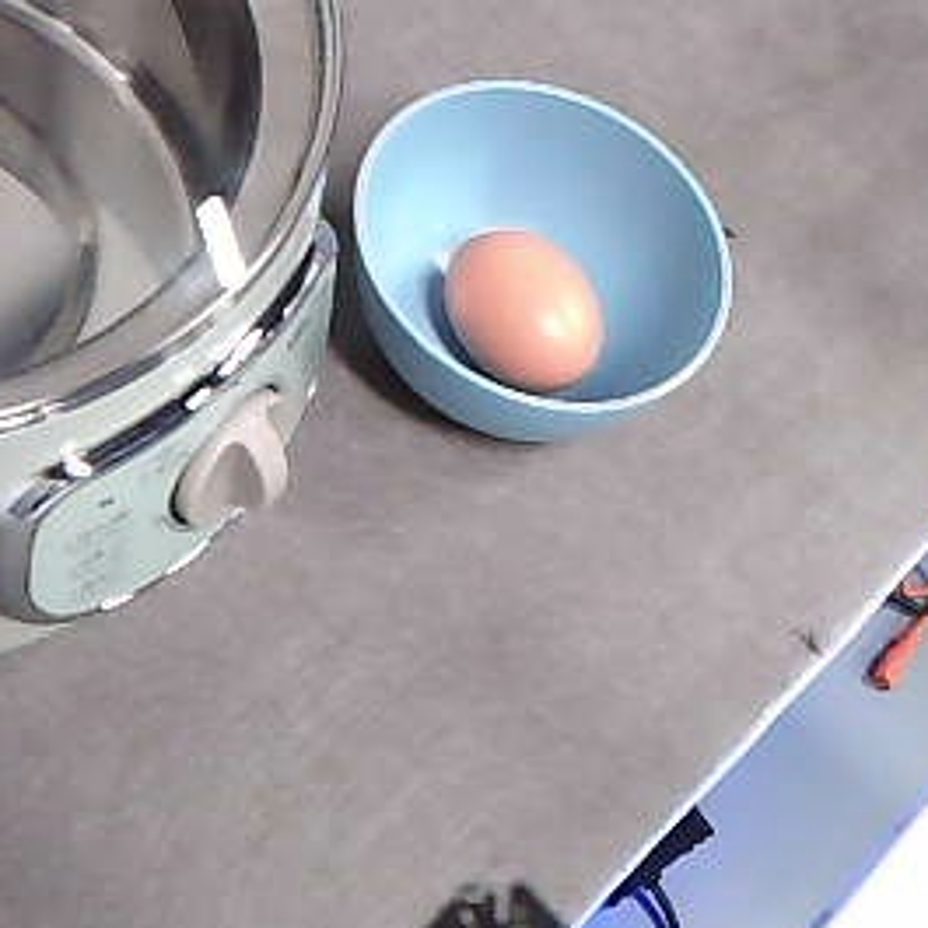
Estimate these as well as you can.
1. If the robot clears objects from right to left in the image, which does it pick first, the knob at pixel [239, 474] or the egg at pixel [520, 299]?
the egg
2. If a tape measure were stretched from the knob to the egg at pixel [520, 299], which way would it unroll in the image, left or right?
right
